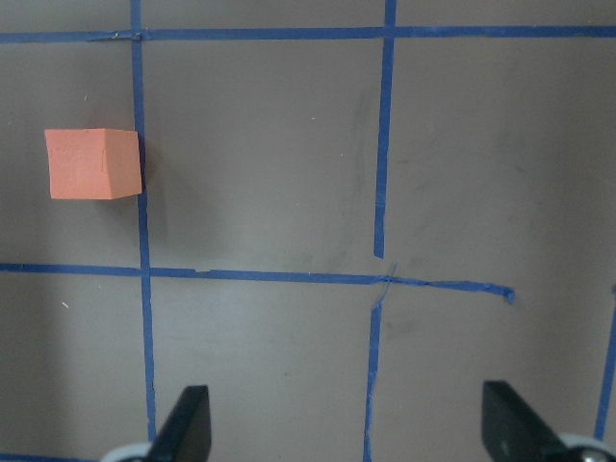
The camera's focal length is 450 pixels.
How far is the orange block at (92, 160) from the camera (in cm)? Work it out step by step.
True size ≈ 6.1 cm
Opposite edges: (92, 129), (92, 198)
Apparent size = 198 - 129 = 69 px
Distance from the camera = focal length · true size / apparent size = 450 · 6.1 / 69 = 39.8 cm
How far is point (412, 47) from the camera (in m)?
0.408
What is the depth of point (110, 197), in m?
0.398
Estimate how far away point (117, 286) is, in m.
0.476
